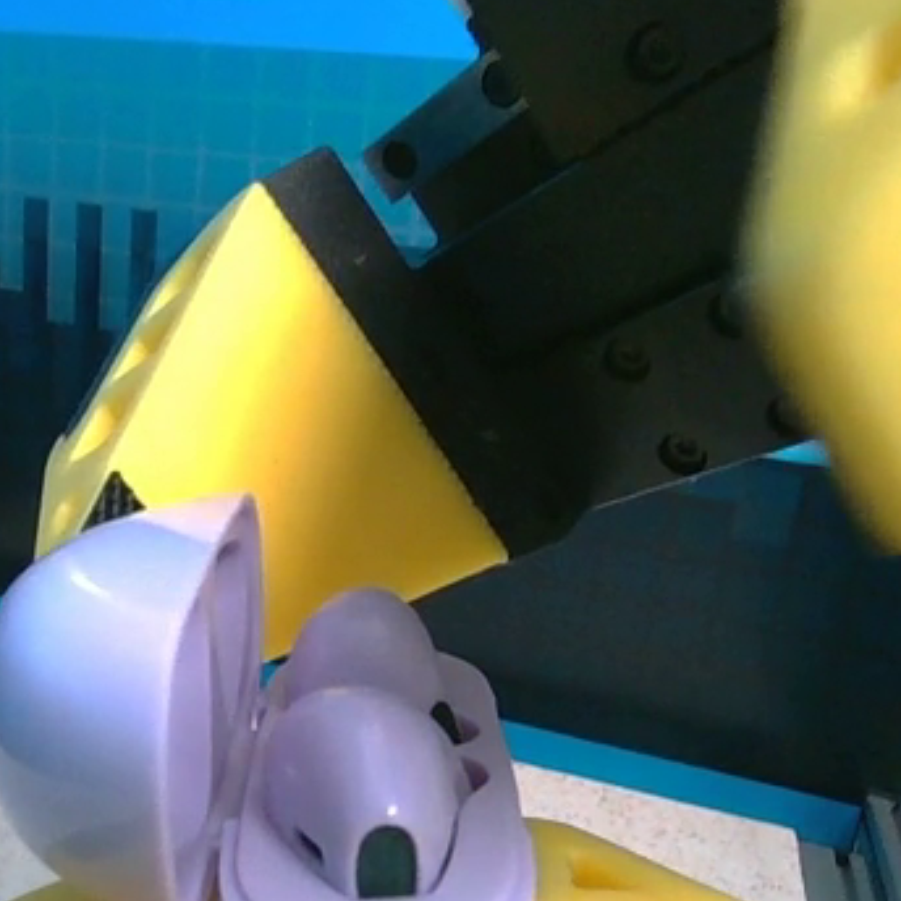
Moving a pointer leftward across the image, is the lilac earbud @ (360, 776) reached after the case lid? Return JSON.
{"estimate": "no"}
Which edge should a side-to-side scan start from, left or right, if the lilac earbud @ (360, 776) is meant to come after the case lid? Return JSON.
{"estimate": "left"}
